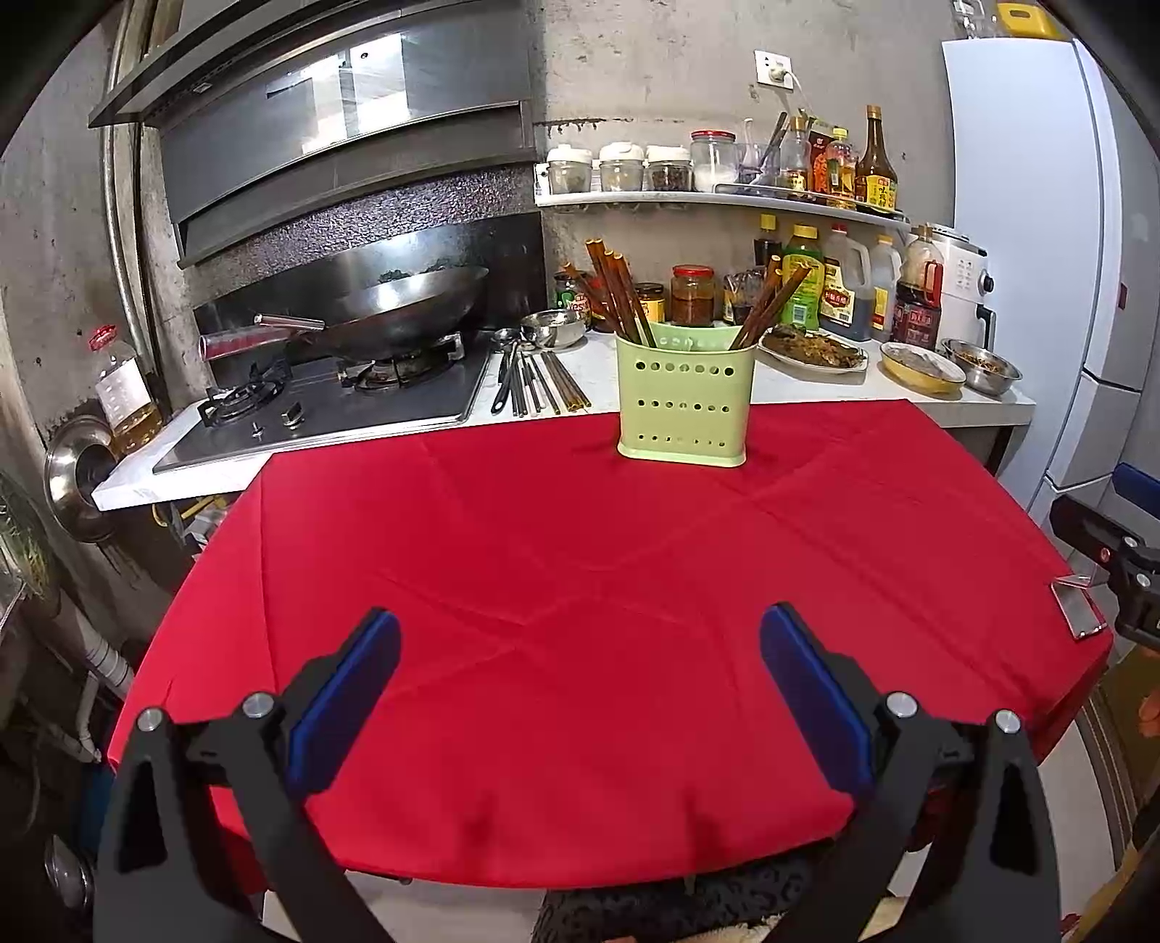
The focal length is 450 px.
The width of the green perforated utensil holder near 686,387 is 0.133 m.
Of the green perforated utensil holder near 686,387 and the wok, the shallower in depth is the green perforated utensil holder.
